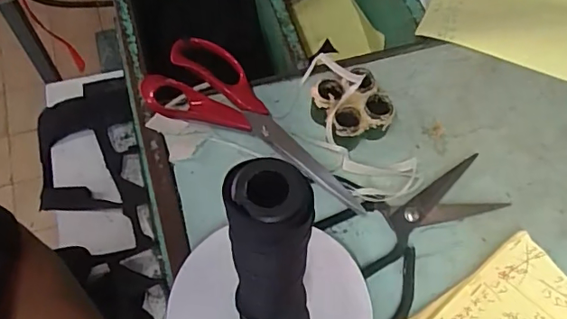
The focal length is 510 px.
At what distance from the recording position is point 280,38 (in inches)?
20.80

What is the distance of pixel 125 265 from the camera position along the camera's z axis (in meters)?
0.693

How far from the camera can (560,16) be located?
48.2cm

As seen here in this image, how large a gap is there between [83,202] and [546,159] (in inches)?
23.29

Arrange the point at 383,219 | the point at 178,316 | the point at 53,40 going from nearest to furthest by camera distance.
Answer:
1. the point at 178,316
2. the point at 383,219
3. the point at 53,40

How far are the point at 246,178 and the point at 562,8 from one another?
423 mm

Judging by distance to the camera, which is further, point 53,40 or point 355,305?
point 53,40

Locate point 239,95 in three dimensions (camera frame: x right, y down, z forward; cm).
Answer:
(-3.7, -5.4, 43.2)

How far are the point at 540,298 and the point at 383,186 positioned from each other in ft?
0.441

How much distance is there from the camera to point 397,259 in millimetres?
375

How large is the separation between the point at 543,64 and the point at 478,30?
6.9cm

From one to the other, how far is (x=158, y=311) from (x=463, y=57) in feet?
1.593

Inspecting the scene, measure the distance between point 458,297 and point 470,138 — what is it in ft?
0.468

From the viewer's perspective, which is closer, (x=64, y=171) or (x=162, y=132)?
(x=162, y=132)

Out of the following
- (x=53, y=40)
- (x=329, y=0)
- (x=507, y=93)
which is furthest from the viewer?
(x=53, y=40)

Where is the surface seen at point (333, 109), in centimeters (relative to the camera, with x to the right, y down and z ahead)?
(4.0, -4.0, 40.3)

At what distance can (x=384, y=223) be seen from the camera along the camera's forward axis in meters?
0.390

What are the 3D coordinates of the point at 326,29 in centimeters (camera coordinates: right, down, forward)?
(6.0, -18.1, 70.8)

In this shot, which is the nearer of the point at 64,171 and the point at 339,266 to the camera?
the point at 339,266

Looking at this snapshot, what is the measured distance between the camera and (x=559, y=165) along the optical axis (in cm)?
41.7

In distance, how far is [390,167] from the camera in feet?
1.344

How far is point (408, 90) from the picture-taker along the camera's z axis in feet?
1.461

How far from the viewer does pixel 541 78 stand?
18.05 inches
